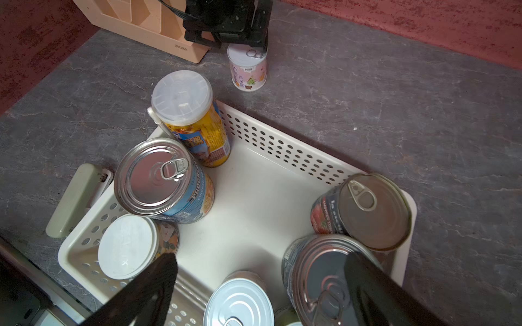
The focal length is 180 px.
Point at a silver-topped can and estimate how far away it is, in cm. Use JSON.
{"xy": [164, 187], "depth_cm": 20.3}
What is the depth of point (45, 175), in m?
0.326
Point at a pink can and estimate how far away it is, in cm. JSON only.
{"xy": [247, 59], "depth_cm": 33.6}
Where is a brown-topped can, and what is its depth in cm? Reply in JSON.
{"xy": [363, 209], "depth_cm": 18.8}
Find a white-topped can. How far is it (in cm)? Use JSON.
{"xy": [240, 304], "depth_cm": 19.7}
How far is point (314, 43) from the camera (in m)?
0.431
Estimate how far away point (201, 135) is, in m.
0.239
